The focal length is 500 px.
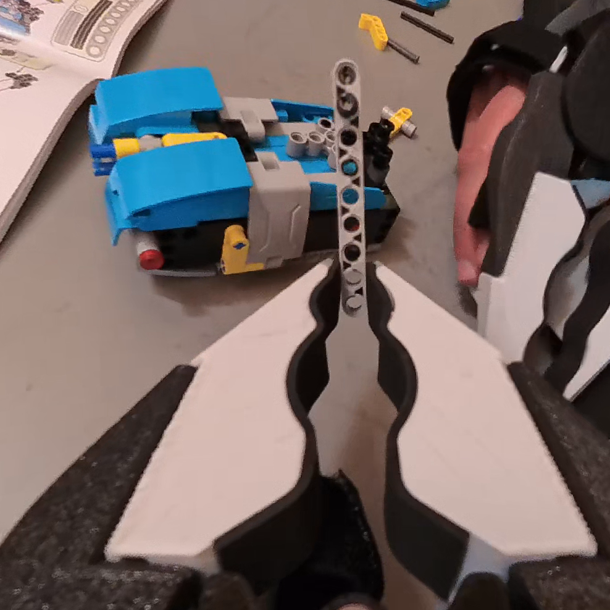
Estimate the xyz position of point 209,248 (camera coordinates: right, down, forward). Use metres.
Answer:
(-0.036, -0.023, 0.203)

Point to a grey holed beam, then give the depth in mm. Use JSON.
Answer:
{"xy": [348, 182], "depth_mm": 119}

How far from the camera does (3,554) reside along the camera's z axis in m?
0.07

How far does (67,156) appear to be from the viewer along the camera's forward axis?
0.24 m

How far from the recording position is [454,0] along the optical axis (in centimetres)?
44.1

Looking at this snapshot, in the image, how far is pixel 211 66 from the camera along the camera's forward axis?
0.994ft

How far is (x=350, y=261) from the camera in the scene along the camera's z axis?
13.7 centimetres

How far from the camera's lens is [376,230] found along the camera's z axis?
23.2 cm

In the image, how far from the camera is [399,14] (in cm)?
40.0

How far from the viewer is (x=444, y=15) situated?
419 mm

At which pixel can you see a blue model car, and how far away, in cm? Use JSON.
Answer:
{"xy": [229, 195], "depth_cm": 18.4}
